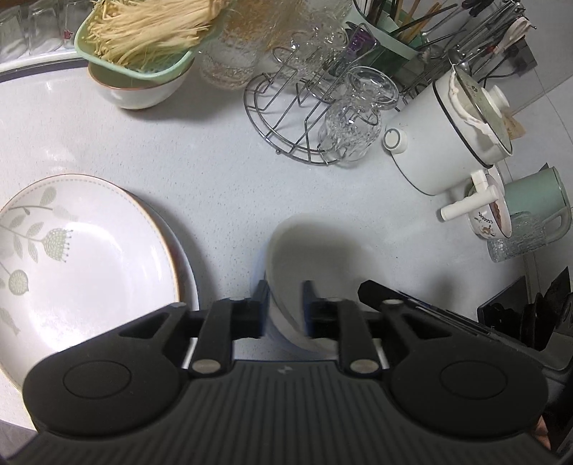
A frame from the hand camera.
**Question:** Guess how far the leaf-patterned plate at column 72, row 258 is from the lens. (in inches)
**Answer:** roughly 6.9 inches

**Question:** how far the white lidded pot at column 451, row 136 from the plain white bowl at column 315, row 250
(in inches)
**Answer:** roughly 11.0 inches

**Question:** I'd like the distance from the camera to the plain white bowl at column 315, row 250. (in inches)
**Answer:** roughly 8.4 inches

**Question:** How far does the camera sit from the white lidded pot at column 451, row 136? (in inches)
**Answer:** roughly 12.5 inches

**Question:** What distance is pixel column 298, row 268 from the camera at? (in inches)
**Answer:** roughly 8.0 inches

